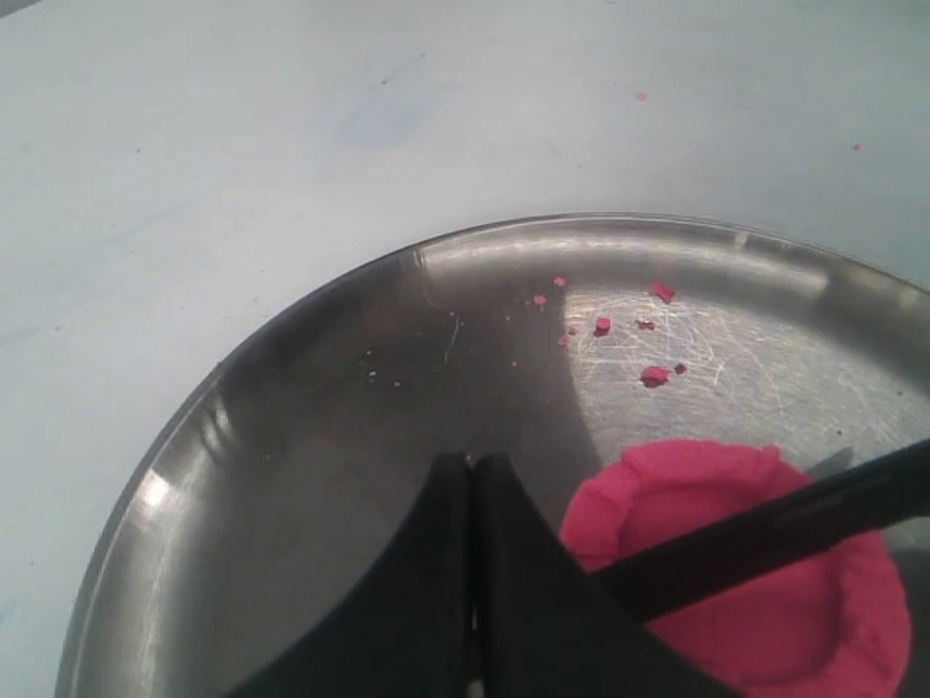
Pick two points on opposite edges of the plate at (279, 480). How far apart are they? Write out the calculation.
Real span ≈ 24.0 cm
Edge pixels: (97, 548), (872, 269)
Span in pixels = √((872 - 97)² + (548 - 269)²) = 824 px
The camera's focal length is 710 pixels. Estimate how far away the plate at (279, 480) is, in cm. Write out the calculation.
Depth = focal length × real span / span in pixels = 710 × 24.0 / 824 = 20.7 cm
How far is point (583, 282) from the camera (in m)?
0.257
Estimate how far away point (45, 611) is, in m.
0.181
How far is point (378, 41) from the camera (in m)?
0.439
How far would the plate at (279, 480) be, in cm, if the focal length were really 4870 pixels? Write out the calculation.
Depth = focal length × real span / span in pixels = 4870 × 24.0 / 824 = 141.8 cm
